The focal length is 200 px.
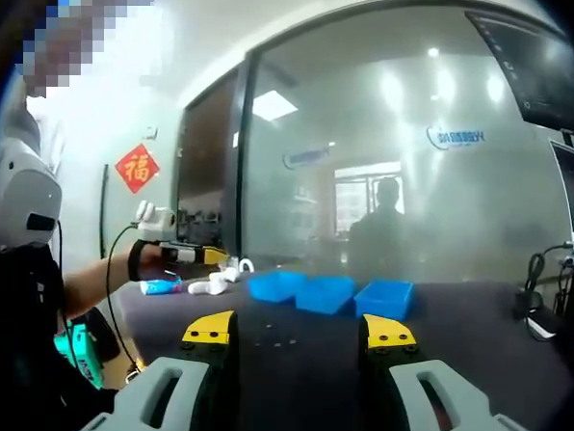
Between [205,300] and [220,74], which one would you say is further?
[220,74]

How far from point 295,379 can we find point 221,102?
5.666 feet

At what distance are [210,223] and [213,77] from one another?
125.8cm

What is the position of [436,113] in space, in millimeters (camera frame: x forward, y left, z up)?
(545, -557, 396)

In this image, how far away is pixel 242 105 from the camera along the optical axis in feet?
3.608

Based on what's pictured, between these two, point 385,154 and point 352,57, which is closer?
point 385,154

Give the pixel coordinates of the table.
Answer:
(484, 330)

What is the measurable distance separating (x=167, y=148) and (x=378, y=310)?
1.981 metres

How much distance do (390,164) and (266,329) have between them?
0.663m

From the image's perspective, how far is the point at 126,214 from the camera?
4.298 ft

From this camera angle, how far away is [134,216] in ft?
4.471

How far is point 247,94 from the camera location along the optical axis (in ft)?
3.659

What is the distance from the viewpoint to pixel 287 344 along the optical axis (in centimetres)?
30.5

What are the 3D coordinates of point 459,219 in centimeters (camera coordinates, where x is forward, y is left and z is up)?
(50.8, -58.3, -1.0)

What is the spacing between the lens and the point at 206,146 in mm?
1464

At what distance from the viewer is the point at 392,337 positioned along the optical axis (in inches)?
2.83

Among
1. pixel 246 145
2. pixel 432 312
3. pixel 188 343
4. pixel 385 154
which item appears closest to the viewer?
pixel 188 343

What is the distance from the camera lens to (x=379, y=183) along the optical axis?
0.685 meters
